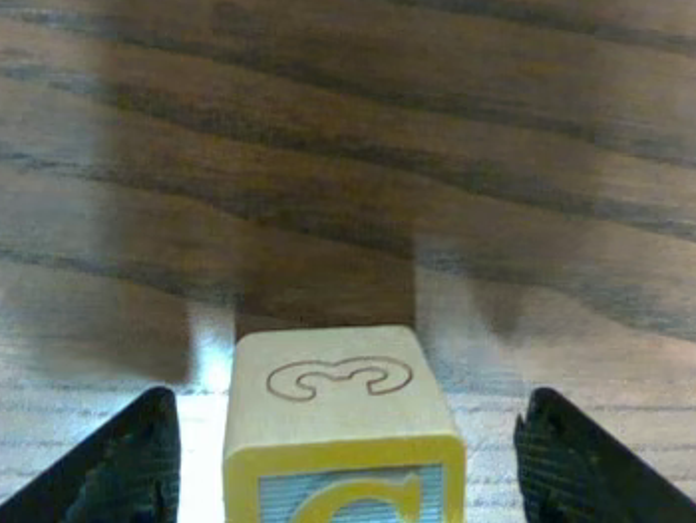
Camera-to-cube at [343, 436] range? 7.6 cm
